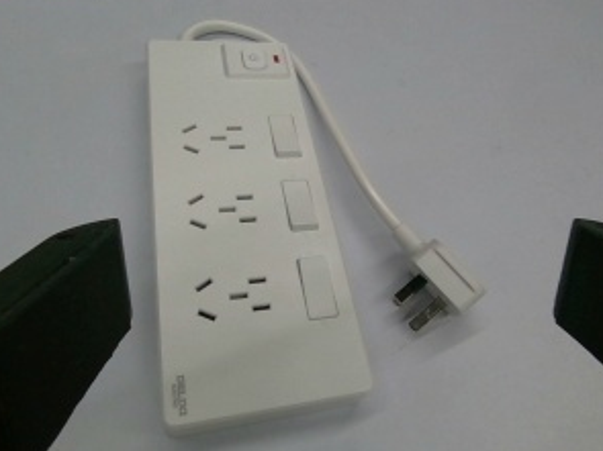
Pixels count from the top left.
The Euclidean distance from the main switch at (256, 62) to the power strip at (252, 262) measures 13 centimeters.
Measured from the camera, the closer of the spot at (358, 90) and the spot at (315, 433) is the spot at (315, 433).
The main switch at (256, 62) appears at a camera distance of 26 centimeters.
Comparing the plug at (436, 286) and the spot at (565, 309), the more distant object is the plug at (436, 286).
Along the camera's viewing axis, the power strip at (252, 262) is 20 centimeters out.
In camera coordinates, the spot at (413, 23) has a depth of 35 centimeters.
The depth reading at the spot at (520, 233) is 27 centimeters.
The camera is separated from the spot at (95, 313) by 8 centimeters.
